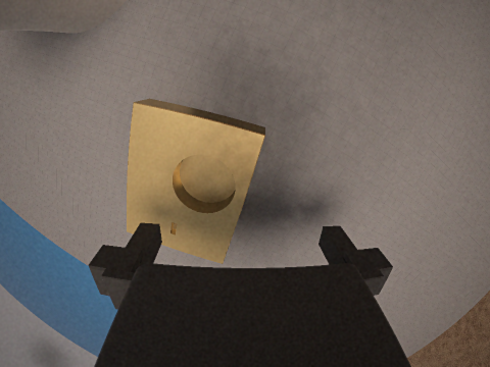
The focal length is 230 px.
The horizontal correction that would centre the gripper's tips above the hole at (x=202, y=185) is 4 centimetres.
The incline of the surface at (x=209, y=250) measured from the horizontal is 0°.
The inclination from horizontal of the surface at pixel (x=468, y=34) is 0°.
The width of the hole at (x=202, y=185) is 4 centimetres.
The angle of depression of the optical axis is 65°.
